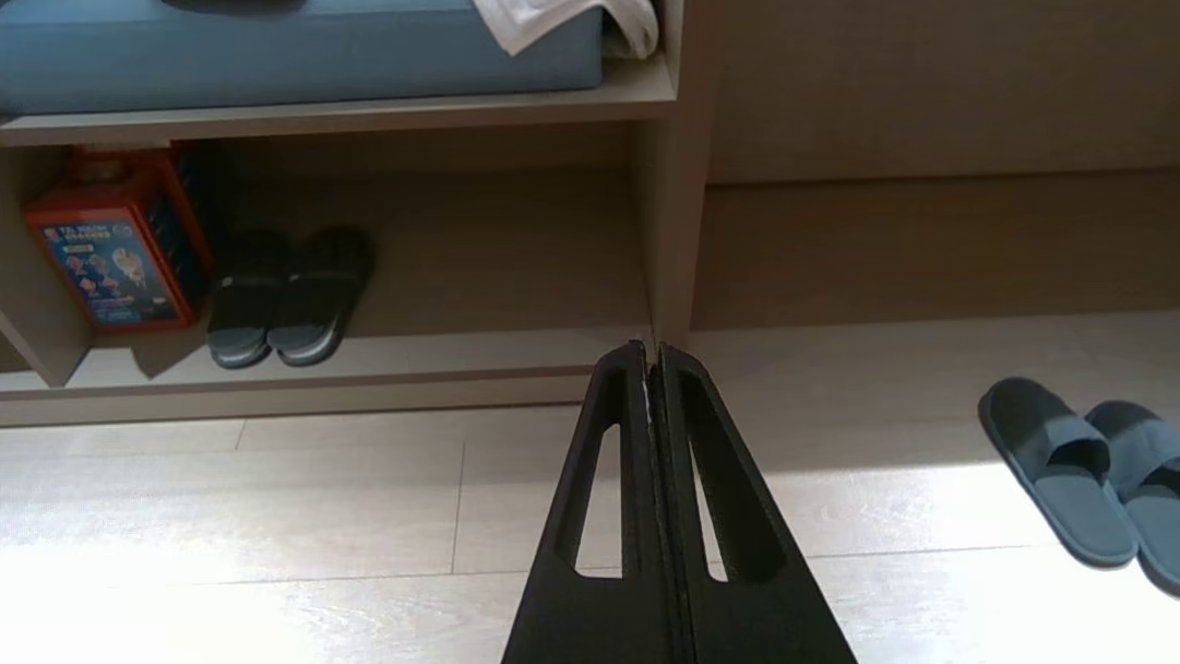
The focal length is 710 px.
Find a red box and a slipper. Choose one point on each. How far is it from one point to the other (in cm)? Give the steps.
Red box: at (106, 226), depth ≈ 87.6 cm
Slipper: at (1051, 447), depth ≈ 84.3 cm
Difference across the image ≈ 118.3 cm
Depth difference = 87.6 - 84.3 = 3.3 cm
Straight-line distance = √(difference across the image² + depth difference²) = √(118.3² + 3.3²) = 118.3 cm
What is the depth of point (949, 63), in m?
1.169
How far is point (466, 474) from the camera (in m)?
0.912
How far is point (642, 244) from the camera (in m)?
1.036
